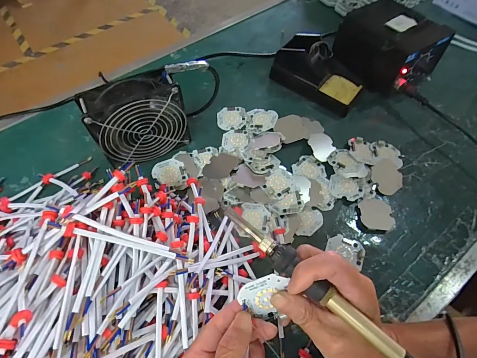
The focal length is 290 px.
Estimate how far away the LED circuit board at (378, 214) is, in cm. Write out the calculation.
Edge pixels: (360, 217), (394, 218)
Actual span ~ 4.6 cm
Span in the image = sqrt((394 - 360)**2 + (218 - 217)**2) = 34 px
Distance = focal length * actual span / span in the image = 290 * 4.6 / 34 = 39.2 cm
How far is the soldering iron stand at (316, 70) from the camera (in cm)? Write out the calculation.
Edge pixels: (280, 48), (360, 93)
Actual span ~ 15.4 cm
Span in the image = sqrt((360 - 280)**2 + (93 - 48)**2) = 92 px
Distance = focal length * actual span / span in the image = 290 * 15.4 / 92 = 48.5 cm
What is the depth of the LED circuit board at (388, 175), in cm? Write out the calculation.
Edge pixels: (376, 162), (395, 192)
Actual span ~ 5.2 cm
Span in the image = sqrt((395 - 376)**2 + (192 - 162)**2) = 36 px
Distance = focal length * actual span / span in the image = 290 * 5.2 / 36 = 41.9 cm
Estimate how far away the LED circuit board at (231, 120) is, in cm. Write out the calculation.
Edge pixels: (216, 118), (246, 118)
Actual span ~ 4.9 cm
Span in the image = 246 - 216 = 30 px
Distance = focal length * actual span / span in the image = 290 * 4.9 / 30 = 47.4 cm
